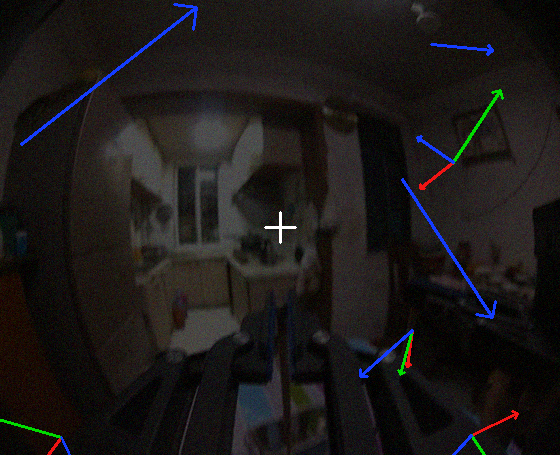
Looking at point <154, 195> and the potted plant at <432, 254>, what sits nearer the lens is the potted plant at <432, 254>.
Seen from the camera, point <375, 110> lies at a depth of 173 centimeters.
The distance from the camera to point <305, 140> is 166 centimeters.
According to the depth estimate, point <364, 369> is 6 centimeters from the camera.
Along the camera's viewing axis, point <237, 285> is 209 centimeters out.
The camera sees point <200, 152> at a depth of 295 centimeters.
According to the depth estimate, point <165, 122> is 184 centimeters from the camera.
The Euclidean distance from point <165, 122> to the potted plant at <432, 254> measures 305 centimeters.
